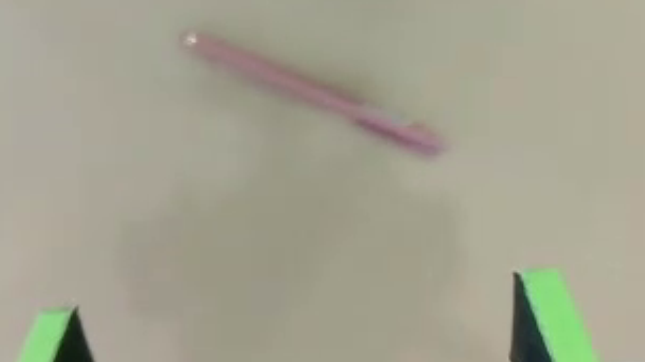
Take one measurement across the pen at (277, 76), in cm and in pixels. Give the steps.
True size ≈ 14.2 cm
Edges: (183, 36), (443, 148)
Size in pixels = √((443 - 183)² + (148 - 36)²) = 283 px
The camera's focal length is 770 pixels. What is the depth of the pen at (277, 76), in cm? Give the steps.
Distance from the camera = focal length × true size / size in pixels = 770 × 14.2 / 283 = 38.6 cm
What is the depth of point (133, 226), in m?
0.386
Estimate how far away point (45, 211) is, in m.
0.390
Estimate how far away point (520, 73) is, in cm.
37.9
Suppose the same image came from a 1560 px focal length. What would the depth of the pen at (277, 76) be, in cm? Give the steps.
Distance from the camera = focal length × true size / size in pixels = 1560 × 14.2 / 283 = 78.3 cm
